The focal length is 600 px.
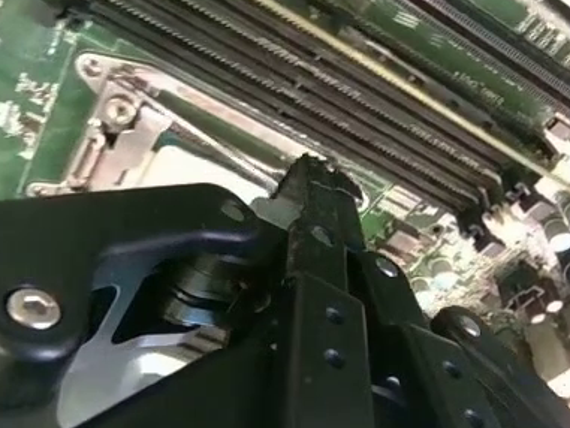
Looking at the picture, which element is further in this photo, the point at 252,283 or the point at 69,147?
the point at 69,147

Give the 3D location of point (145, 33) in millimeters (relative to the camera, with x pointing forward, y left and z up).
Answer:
(163, 38, 49)

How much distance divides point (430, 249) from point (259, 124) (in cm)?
8.0

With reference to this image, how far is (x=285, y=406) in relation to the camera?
7.0cm

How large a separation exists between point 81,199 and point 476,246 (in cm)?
13.7

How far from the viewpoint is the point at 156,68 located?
173 mm

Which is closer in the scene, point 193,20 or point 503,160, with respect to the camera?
point 193,20

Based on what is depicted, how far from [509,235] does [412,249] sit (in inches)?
1.44

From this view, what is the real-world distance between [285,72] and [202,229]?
0.270ft

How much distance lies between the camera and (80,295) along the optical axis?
7.5cm

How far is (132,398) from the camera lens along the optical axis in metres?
0.070

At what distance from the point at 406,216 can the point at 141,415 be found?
0.152m

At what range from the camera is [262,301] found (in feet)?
0.359

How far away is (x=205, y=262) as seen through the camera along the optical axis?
105mm

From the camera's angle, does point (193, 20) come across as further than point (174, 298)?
Yes

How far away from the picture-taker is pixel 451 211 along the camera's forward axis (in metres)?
0.199

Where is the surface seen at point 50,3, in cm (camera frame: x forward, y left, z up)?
(14.5, 5.8, 5.1)

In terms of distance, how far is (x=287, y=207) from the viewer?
0.132 m

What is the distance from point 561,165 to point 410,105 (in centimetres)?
4.9

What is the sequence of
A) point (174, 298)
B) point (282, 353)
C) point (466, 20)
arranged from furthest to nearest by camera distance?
point (466, 20) → point (174, 298) → point (282, 353)

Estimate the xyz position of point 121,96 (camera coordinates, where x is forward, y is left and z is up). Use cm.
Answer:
(17.5, 4.8, 3.5)

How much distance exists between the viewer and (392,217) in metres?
0.207

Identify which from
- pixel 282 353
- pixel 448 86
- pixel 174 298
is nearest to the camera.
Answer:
pixel 282 353
